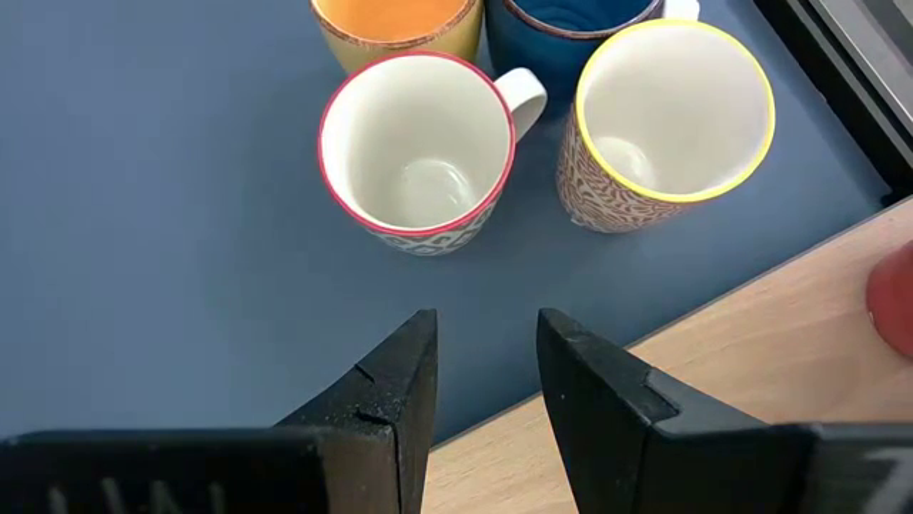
Which side of the yellow-rimmed patterned mug at 671,120 would you tap to send it away from the middle of the picture, right or left? -> Left
Which vertical edge of the picture, left or right, is furthest from the yellow-rimmed patterned mug at 671,120? -> Left
Would a small rightward shift of the gripper, as seen by the wrist camera, take it toward or away from the red mug at 889,291? -> Toward
Suppose the wrist-camera picture is spun 180 degrees. Of the red-rimmed white mug at 422,123 or the red mug at 889,291, which ends up closer to the image's bottom? -> The red-rimmed white mug
Which side of the red mug at 889,291, left or right in the image, would need padding to protect it from a sideways knock against the red-rimmed white mug at 422,123? -> Left
